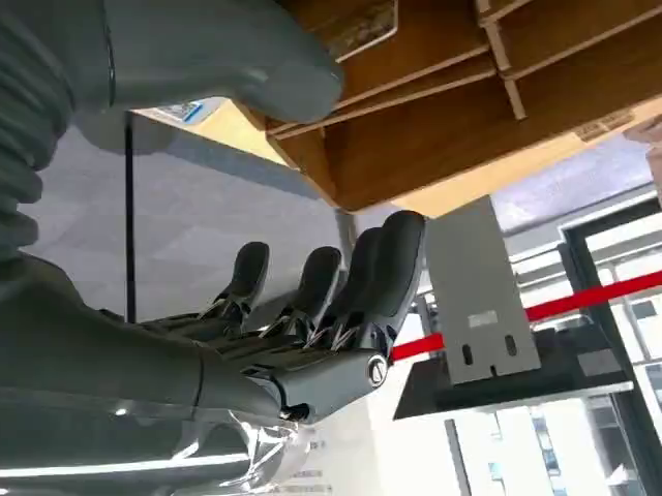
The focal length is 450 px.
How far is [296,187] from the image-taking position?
2.052 m

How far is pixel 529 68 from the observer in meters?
0.174

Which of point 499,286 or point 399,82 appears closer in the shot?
point 399,82

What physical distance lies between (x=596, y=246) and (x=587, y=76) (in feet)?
11.451

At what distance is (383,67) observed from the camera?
0.185m

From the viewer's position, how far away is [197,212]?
2141mm

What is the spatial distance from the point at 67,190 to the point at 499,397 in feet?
5.658

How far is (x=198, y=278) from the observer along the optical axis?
301.3cm

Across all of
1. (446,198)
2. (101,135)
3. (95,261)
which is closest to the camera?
(446,198)

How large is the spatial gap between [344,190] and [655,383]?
11.246 feet

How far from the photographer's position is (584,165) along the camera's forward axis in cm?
232.1

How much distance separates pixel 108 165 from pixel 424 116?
1.727 m

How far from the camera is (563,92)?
189 millimetres

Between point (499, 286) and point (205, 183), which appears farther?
point (205, 183)

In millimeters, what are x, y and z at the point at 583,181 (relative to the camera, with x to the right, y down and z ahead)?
(1445, -382, 2513)

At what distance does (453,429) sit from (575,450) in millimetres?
911

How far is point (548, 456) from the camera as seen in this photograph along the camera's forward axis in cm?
322.5

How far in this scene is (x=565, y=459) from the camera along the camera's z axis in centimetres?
314.4

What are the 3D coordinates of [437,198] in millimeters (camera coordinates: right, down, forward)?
(137, -64, 577)

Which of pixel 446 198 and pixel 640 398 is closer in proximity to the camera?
pixel 446 198

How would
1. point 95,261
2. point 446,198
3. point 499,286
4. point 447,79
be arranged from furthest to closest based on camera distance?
1. point 95,261
2. point 499,286
3. point 446,198
4. point 447,79

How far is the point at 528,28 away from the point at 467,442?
3.949 meters

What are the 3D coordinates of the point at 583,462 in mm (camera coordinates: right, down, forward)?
(1778, 1510, 3066)
